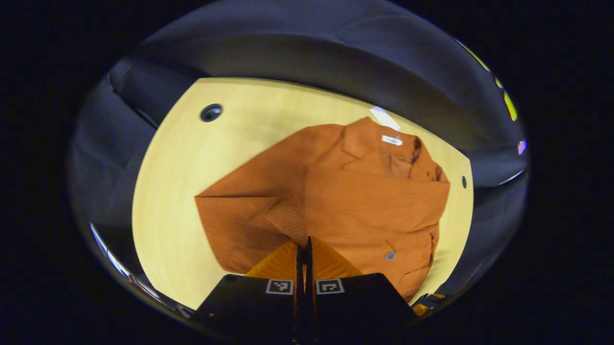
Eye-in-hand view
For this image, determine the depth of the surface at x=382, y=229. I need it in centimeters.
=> It's about 22.9 cm away.
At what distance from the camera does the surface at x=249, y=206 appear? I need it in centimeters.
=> The surface at x=249, y=206 sits about 20.3 cm away.
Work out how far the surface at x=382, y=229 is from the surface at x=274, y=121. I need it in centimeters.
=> Roughly 28.7 cm in a straight line.
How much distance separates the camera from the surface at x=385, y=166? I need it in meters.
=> About 0.263 m from the camera.
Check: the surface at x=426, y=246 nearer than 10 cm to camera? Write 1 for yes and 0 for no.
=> 0
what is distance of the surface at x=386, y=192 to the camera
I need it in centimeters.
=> I'd say 24.4 cm.
